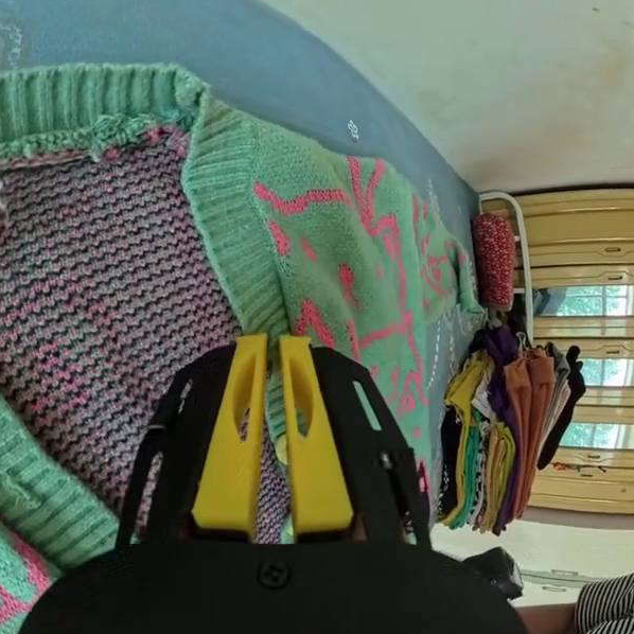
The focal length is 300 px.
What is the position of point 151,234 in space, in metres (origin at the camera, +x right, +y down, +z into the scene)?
(-0.076, -0.040, 0.124)

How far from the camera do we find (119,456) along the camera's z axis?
104mm

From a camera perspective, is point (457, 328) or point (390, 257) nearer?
point (390, 257)

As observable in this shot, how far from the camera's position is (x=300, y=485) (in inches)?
2.60

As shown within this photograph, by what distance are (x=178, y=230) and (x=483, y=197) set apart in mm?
1522

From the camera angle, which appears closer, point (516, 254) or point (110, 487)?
point (110, 487)

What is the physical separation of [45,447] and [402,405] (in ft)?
1.088

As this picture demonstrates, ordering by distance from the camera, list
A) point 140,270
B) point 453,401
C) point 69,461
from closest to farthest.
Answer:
point 69,461 < point 140,270 < point 453,401

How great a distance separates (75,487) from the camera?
0.082 meters

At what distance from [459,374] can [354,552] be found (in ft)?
2.220

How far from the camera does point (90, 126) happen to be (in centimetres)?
9.4

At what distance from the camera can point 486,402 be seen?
0.561 metres

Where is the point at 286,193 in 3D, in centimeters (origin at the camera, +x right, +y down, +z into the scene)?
(-1.8, -7.9, 18.4)

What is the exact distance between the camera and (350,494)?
6.5cm

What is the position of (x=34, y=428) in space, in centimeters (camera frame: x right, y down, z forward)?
(-10.8, 4.1, 7.6)

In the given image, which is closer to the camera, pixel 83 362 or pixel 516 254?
pixel 83 362

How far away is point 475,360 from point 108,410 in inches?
30.52

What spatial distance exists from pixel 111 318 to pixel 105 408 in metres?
0.040

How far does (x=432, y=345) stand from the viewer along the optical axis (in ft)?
1.693

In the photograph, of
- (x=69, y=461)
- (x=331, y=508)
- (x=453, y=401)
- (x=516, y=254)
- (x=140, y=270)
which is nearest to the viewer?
(x=331, y=508)

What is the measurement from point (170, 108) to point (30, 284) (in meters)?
0.107

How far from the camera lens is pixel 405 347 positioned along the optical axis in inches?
12.97

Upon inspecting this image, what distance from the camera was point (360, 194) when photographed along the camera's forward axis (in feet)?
0.834
